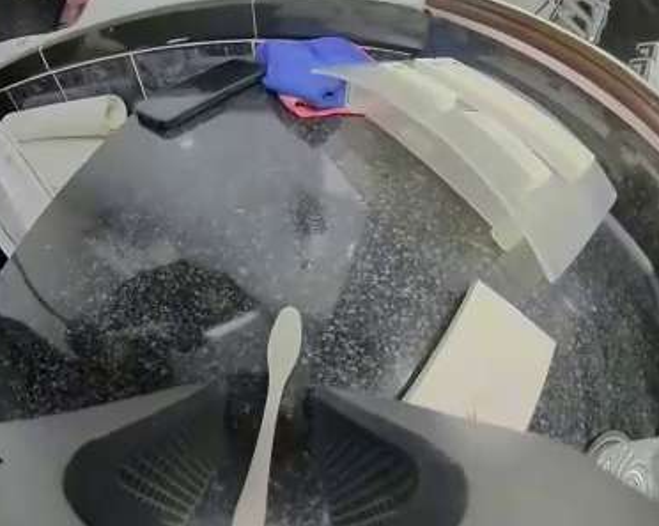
- How far is the spot at pixel (178, 156) to the white toothbrush at pixel (259, 450)?
- roughly 8.9 in
- From where this photo was taken, how far away is the spot at pixel (108, 29)?
- Roughly 9.8 in.
- Between the spot at pixel (142, 85) and the white toothbrush at pixel (259, 450), what's closest to the camera?
- The white toothbrush at pixel (259, 450) sits closer.
- quick check: the spot at pixel (273, 154) or the spot at pixel (124, 374) closer to cam?
- Pretty sure it's the spot at pixel (124, 374).
- closer one? the spot at pixel (178, 156) / the spot at pixel (477, 162)
- The spot at pixel (477, 162) is the nearer one.
- Does the gap between the lens and the spot at pixel (323, 158) exceed 5 in? (Y/N)
- Y.
- How long would a straight line from the spot at pixel (323, 158) to the spot at pixel (108, 29) be?
- I'd say 18.0 in.
